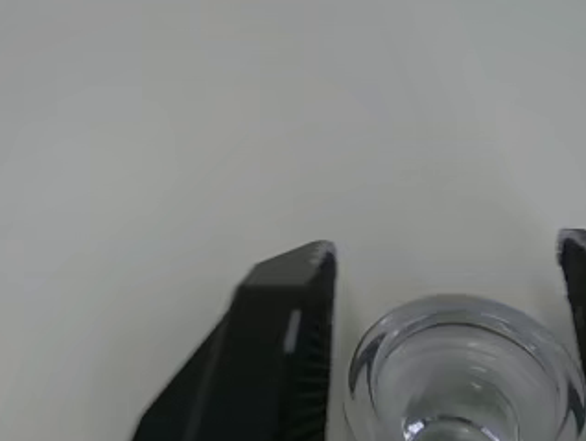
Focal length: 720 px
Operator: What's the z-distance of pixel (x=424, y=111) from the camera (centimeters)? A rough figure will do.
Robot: Maybe 16 cm.
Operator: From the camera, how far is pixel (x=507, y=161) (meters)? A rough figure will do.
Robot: It's 0.14 m away.
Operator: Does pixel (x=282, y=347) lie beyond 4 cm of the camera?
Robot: yes
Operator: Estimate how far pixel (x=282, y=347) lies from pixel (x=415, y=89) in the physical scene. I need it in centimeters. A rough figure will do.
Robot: About 10 cm apart.
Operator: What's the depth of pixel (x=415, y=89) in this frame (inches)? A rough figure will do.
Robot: Estimated at 6 in.
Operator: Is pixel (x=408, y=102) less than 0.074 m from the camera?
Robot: no
